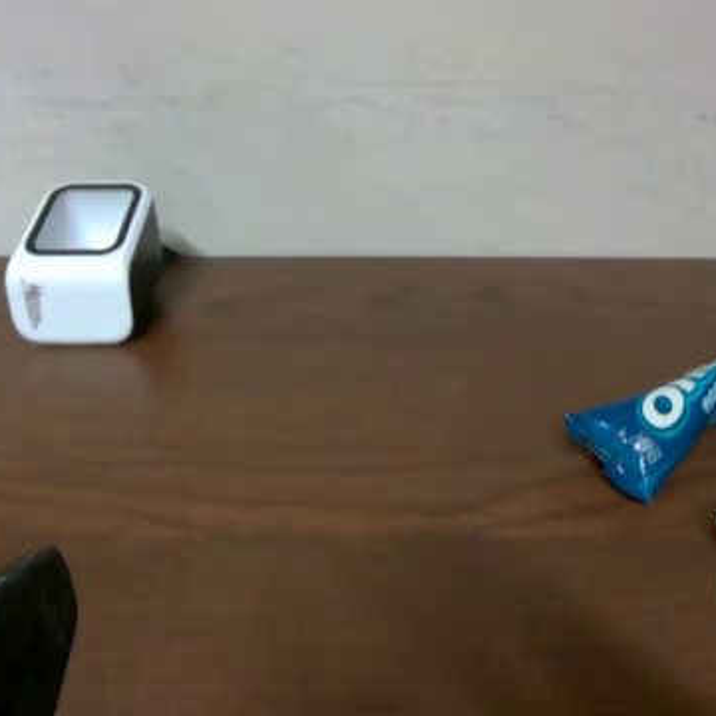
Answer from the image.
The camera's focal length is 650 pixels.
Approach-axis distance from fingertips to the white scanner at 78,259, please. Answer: 14.4 in along the approach axis.
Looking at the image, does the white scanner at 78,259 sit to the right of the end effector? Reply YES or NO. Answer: NO
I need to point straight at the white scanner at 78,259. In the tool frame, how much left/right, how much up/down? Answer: Go 8.5 in to the left and 2.2 in down.
